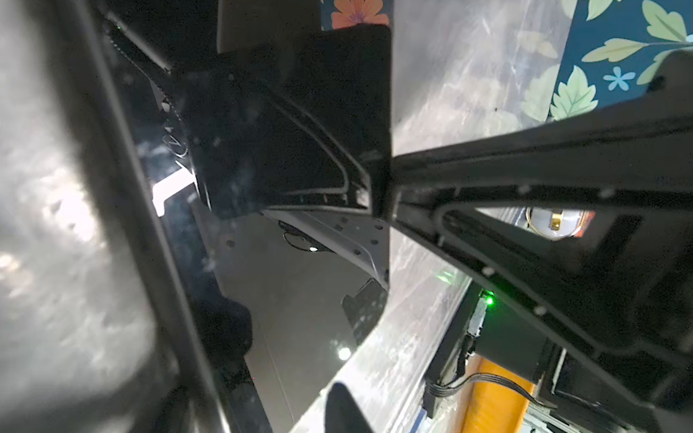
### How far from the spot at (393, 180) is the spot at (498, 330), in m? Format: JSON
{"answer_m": 0.328}

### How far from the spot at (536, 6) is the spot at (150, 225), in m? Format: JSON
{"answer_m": 0.320}

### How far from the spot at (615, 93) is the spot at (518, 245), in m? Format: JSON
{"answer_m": 0.573}

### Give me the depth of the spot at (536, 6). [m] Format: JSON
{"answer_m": 0.303}

